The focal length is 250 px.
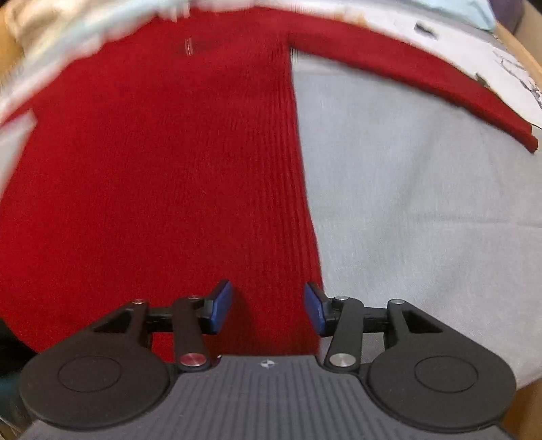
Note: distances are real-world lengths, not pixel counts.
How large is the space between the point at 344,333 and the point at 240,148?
18.6cm

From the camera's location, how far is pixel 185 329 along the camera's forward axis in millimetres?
72

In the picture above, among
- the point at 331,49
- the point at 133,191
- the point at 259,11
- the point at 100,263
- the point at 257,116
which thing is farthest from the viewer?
the point at 259,11

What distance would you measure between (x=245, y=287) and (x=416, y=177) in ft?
0.600

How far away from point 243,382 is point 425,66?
42.6 centimetres

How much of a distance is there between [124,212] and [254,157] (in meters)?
0.123

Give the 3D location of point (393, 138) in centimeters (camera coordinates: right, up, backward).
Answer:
(12.5, 8.9, -22.5)

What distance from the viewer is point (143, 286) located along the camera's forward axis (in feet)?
0.495

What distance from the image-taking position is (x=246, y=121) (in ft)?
0.760

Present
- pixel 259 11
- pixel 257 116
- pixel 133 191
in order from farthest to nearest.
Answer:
1. pixel 259 11
2. pixel 257 116
3. pixel 133 191

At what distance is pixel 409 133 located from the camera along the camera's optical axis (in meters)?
0.227

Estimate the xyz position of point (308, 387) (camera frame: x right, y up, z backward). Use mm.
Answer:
(8, -36, -48)

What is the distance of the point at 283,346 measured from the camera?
0.137 meters

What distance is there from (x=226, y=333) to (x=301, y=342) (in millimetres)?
44

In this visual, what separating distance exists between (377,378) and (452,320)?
0.558 feet

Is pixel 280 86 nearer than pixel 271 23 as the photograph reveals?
Yes

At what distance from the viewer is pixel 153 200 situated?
0.646ft

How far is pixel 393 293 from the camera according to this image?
17.0 cm

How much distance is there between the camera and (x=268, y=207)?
0.188 meters

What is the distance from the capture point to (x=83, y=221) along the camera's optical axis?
0.186 metres

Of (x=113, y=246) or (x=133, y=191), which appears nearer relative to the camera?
(x=113, y=246)

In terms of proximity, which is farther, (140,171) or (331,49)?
(331,49)

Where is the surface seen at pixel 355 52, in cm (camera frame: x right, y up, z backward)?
(11.9, 24.4, -28.0)
